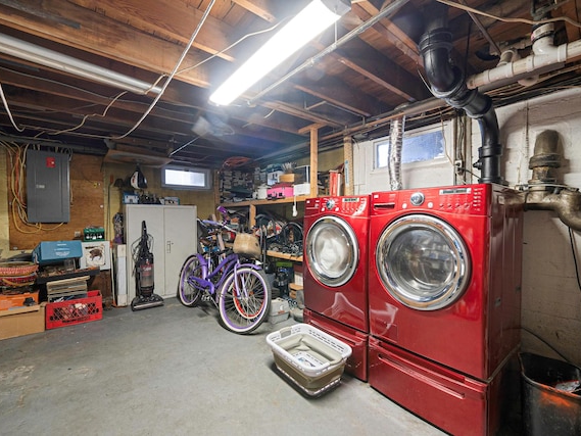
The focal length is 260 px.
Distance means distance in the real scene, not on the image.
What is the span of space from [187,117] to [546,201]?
3.53 m

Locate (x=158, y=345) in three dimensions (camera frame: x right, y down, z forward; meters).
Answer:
(-1.41, 1.37, 2.83)

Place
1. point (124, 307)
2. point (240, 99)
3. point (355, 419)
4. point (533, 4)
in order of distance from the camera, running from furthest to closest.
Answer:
point (124, 307)
point (240, 99)
point (355, 419)
point (533, 4)

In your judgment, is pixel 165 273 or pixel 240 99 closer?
pixel 240 99

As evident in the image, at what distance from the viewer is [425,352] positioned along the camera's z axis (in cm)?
174

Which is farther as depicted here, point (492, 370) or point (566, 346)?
point (566, 346)

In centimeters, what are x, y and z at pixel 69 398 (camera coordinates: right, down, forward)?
(-168, 138, 202)

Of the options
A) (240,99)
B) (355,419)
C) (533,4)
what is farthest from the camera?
(240,99)

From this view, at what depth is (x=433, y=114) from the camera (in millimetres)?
2605

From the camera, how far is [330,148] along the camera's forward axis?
3876mm

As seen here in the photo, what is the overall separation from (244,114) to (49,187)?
3246 mm

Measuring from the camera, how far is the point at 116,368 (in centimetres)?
242

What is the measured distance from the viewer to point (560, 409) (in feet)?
4.73

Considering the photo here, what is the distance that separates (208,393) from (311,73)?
109 inches

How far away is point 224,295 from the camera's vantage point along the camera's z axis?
3220 millimetres

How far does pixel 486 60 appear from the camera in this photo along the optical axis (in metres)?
2.07

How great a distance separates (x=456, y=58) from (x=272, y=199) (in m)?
2.64

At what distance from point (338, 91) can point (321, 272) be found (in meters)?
1.73

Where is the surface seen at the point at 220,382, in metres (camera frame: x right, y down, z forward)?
(-0.59, 1.38, 2.20)

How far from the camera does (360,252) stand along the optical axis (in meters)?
2.14

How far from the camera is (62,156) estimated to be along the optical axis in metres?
3.98

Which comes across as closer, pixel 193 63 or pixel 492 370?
pixel 492 370

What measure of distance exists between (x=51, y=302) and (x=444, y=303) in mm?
4378
